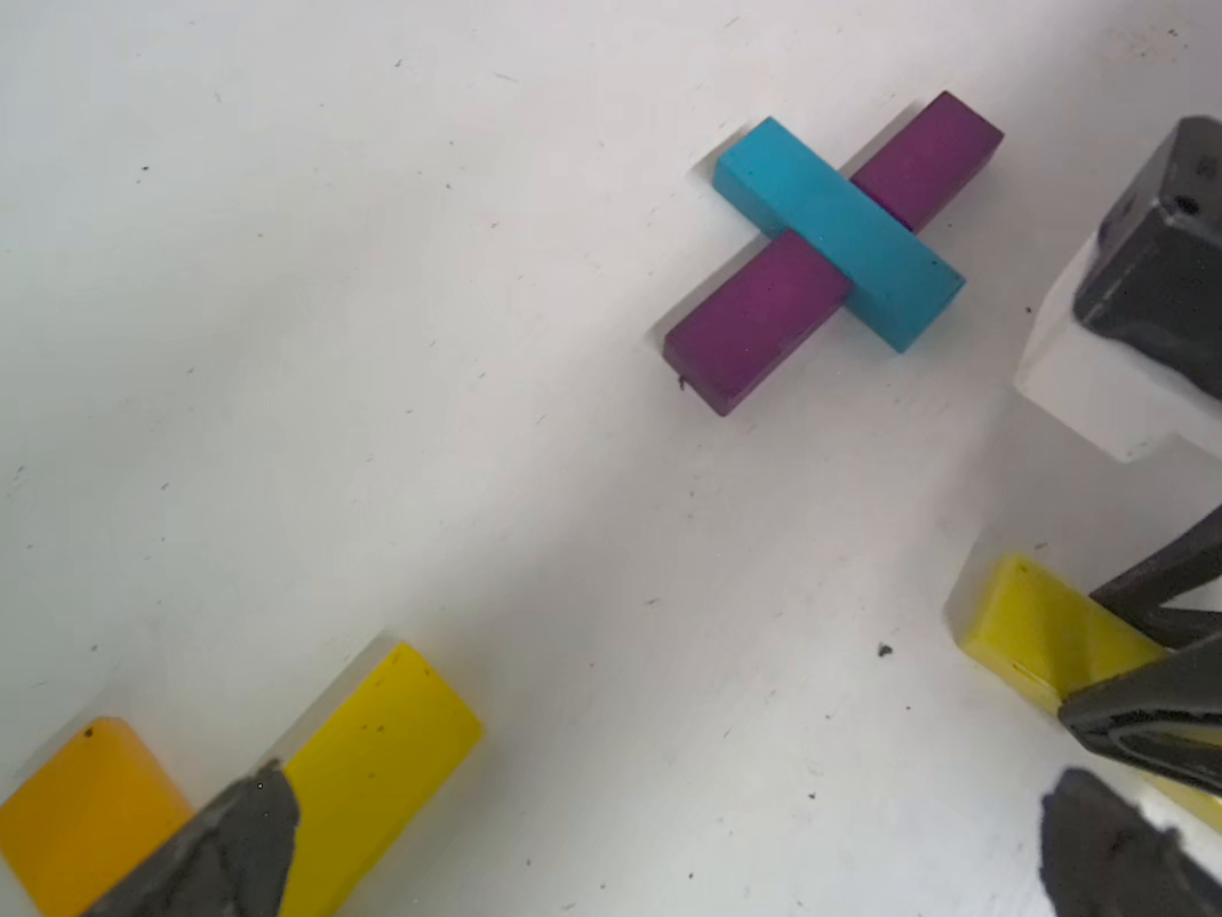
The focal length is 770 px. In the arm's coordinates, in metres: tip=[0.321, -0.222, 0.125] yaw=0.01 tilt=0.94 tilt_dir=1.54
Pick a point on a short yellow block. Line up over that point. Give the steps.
Short yellow block: at (392, 741)
Where the gripper would land: (643, 800)
Offset right in the picture ≈ -0.063 m
Offset up in the picture ≈ 0.013 m
Picture right, in the arm's axes = (cos(yaw), sin(yaw)) = (cos(0.01), sin(0.01)) = (1.000, 0.010)
Picture up, in the arm's axes = (-sin(yaw), cos(yaw)) = (-0.010, 1.000)
Move = offset right × picture right + offset up × picture up = -0.063 × (1.000, 0.010) + 0.013 × (-0.010, 1.000) = (-0.063, 0.012) m
Goal = tip + move = (0.321, -0.222) + (-0.063, 0.012) = (0.258, -0.210) m
Distance to move = √((-0.063)² + 0.012²) = 0.064 m
Lined up before moving (within 0.02 m)? 0.064 ≥ 0.02, so no
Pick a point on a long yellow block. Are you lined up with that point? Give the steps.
Long yellow block: at (1039, 636)
Where the gripper would land: (643, 800)
Offset right in the picture ≈ 0.106 m
Offset up in the picture ≈ 0.037 m
Picture right, in the arm's axes = (cos(yaw), sin(yaw)) = (cos(0.01), sin(0.01)) = (1.000, 0.010)
Picture up, in the arm's axes = (-sin(yaw), cos(yaw)) = (-0.010, 1.000)
Move = offset right × picture right + offset up × picture up = 0.106 × (1.000, 0.010) + 0.037 × (-0.010, 1.000) = (0.106, 0.038) m
Goal = tip + move = (0.321, -0.222) + (0.106, 0.038) = (0.427, -0.184) m
Distance to move = √(0.106² + 0.038²) = 0.113 m
Lined up (within 0.02 m)? 0.113 ≥ 0.02, so no
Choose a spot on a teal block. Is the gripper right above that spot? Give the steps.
Teal block: at (781, 183)
Where the gripper would land: (643, 800)
Offset right in the picture ≈ 0.046 m
Offset up in the picture ≈ 0.179 m
Picture right, in the arm's axes = (cos(yaw), sin(yaw)) = (cos(0.01), sin(0.01)) = (1.000, 0.010)
Picture up, in the arm's axes = (-sin(yaw), cos(yaw)) = (-0.010, 1.000)
Move = offset right × picture right + offset up × picture up = 0.046 × (1.000, 0.010) + 0.179 × (-0.010, 1.000) = (0.044, 0.179) m
Goal = tip + move = (0.321, -0.222) + (0.044, 0.179) = (0.365, -0.043) m
Distance to move = √(0.044² + 0.179²) = 0.184 m
Lined up (within 0.02 m)? 0.184 ≥ 0.02, so no
